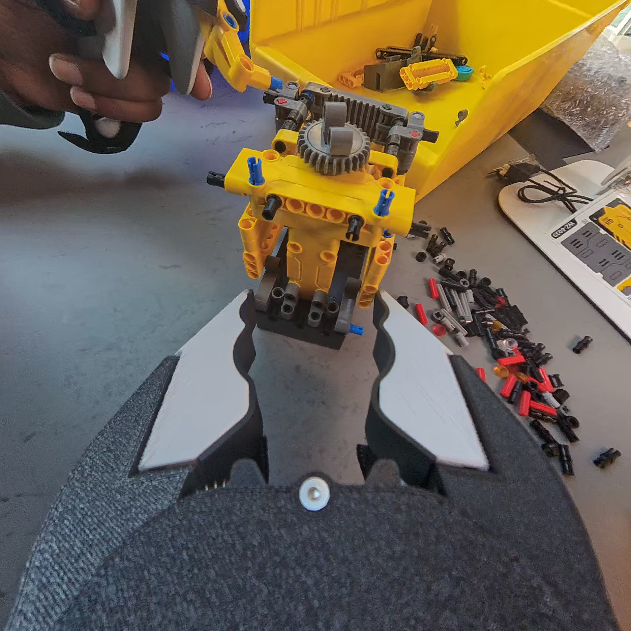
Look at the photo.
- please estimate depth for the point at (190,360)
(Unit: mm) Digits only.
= 88
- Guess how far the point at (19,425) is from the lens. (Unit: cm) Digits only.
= 14.4
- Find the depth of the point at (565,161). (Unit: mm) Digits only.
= 297
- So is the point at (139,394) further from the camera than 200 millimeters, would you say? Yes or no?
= No
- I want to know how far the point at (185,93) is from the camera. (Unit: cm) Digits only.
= 15.7
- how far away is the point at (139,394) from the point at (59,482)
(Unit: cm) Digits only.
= 11.5
